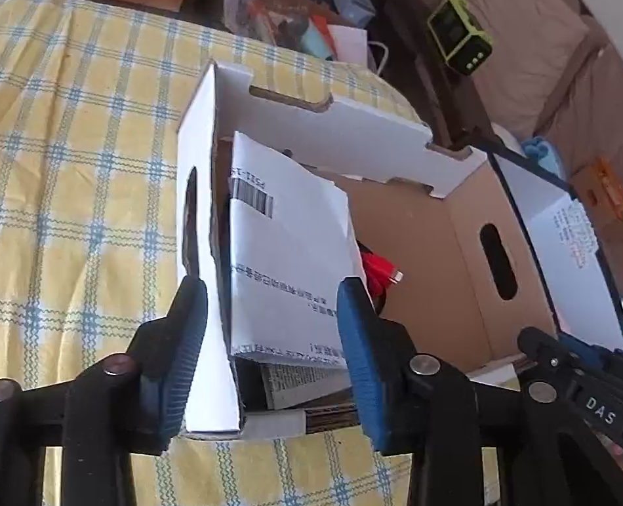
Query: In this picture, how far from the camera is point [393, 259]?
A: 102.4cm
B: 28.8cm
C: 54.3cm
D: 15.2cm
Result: B
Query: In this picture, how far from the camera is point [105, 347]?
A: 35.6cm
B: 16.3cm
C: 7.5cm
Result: B
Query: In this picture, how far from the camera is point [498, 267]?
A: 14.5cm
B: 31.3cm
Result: B
